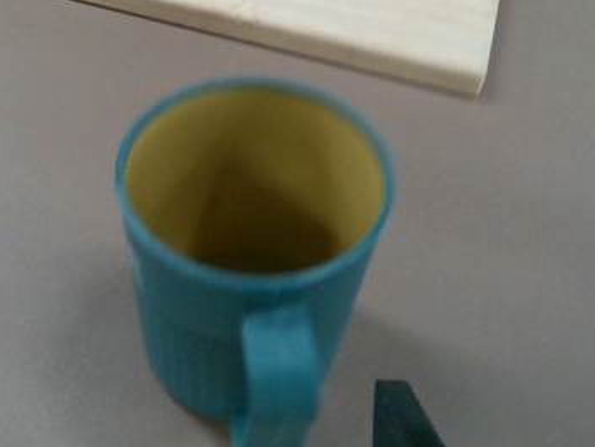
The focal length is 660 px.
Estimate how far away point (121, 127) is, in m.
0.351
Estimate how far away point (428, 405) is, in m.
0.246
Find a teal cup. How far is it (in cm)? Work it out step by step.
Location: (258, 186)
Edge pixels: (177, 402), (288, 83)
Apparent size = √((288 − 177)² + (402 − 83)²) = 338 px
Actual size ≈ 11.9 cm
Depth = focal length × actual size ÷ apparent size = 660 × 11.9 ÷ 338 = 23.2 cm
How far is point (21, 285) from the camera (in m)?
0.281
